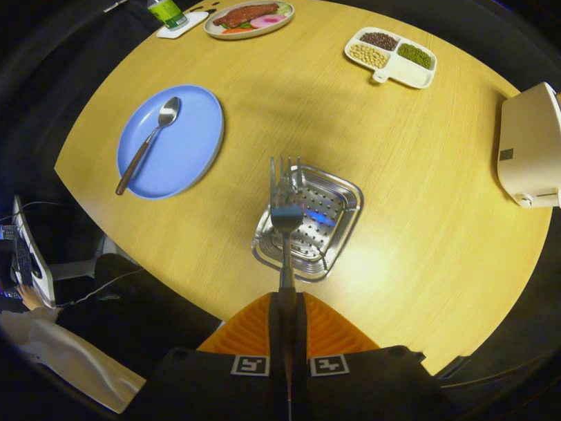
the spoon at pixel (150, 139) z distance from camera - 0.30 m.
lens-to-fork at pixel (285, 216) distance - 0.16 m.
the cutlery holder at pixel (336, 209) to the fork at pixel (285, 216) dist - 0.12 m.
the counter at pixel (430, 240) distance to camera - 0.25 m.
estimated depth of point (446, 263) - 0.25 m.
